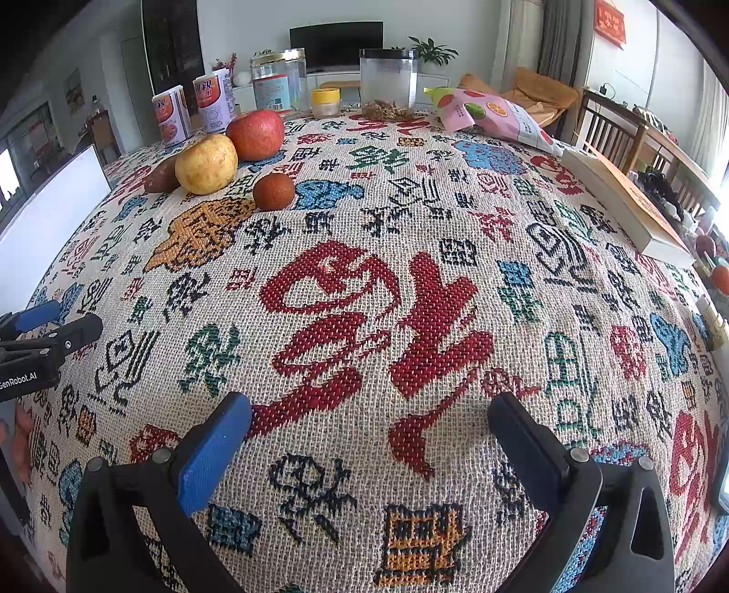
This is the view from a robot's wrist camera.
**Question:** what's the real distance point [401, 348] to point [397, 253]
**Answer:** 6.2 cm

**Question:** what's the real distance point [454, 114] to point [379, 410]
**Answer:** 35.5 cm

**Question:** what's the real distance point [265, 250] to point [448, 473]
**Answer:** 15.6 cm

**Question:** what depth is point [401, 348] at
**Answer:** 12.5 cm

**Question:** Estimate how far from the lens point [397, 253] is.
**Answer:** 16.1 cm

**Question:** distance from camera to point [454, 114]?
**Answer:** 28.1 cm

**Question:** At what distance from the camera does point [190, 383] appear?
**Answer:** 11.2 cm

